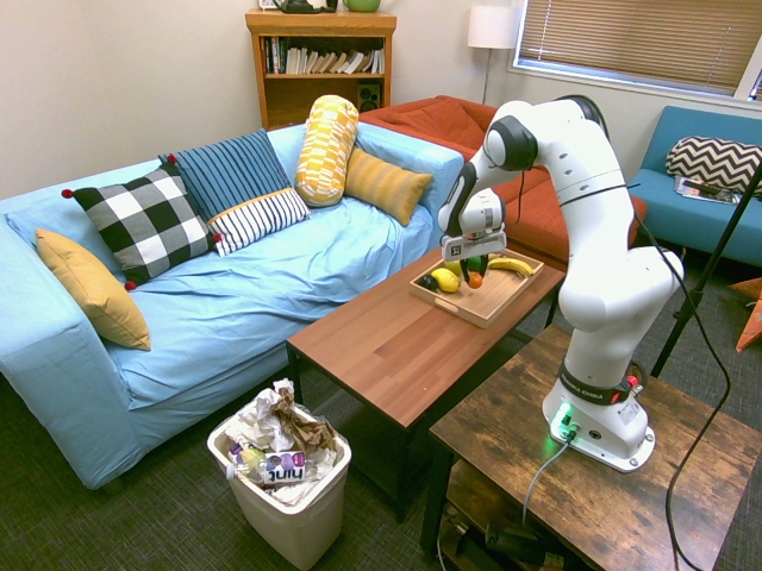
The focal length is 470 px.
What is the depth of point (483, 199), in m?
1.258
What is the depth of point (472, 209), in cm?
123.9
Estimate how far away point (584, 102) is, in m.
0.881
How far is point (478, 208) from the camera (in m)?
1.242
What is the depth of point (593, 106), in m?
0.878
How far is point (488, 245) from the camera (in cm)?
142.9
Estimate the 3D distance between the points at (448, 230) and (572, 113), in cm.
45.6
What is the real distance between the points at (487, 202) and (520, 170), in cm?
19.4
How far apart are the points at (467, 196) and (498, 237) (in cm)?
32.2
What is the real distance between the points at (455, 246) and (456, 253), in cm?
2.4
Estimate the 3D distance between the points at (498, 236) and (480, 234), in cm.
7.6
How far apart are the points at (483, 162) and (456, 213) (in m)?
0.162
